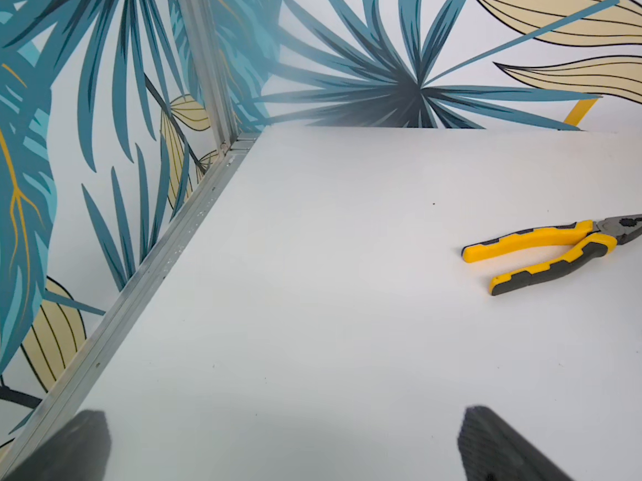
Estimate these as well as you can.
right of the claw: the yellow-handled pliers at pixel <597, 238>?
Yes
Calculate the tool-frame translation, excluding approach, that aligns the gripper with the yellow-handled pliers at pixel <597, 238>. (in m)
Right by 0.280 metres, down by 0.080 metres
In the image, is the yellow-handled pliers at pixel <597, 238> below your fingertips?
No
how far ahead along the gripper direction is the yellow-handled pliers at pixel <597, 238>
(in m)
0.221 metres
